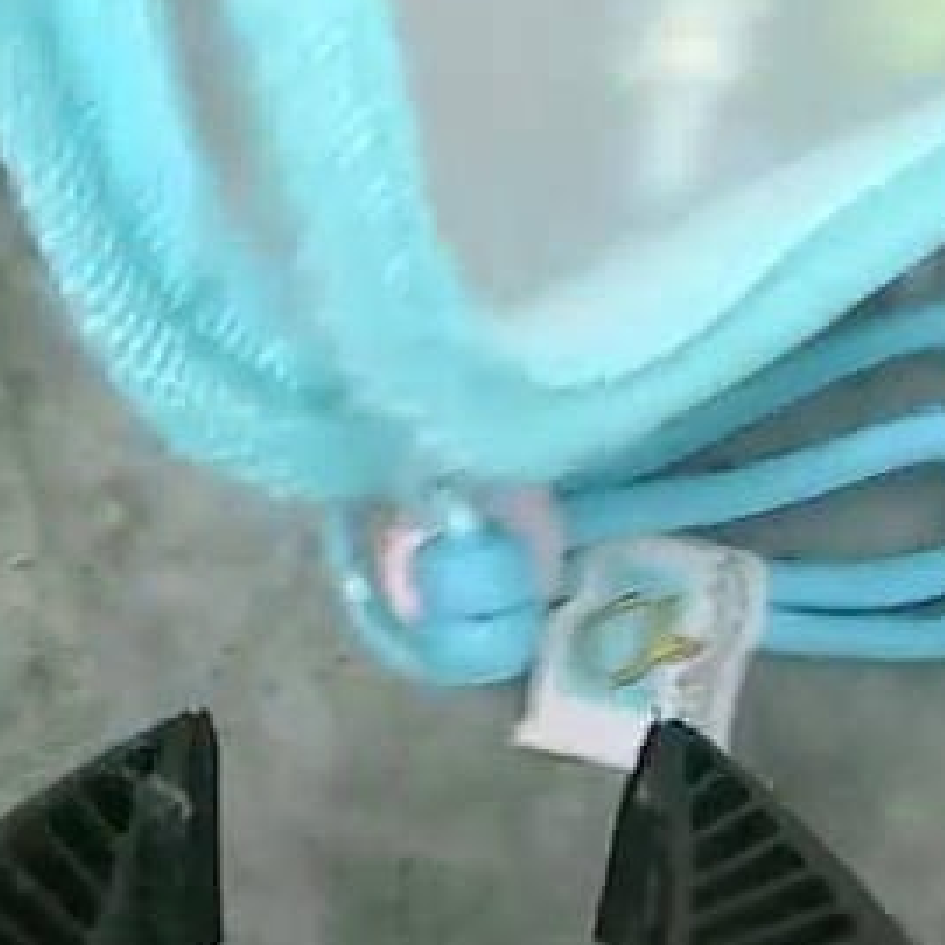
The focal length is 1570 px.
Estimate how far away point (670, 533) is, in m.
0.193
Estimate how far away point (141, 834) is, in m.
0.118
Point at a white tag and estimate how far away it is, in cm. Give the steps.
Position in the image: (656, 635)
Edge pixels: (616, 767), (676, 540)
Span in pixels = √((676 − 616)² + (767 − 540)²) = 235 px
Real span ≈ 2.9 cm
Distance from the camera = focal length × real span / span in pixels = 1570 × 2.9 / 235 = 19.4 cm
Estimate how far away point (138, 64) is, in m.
0.101
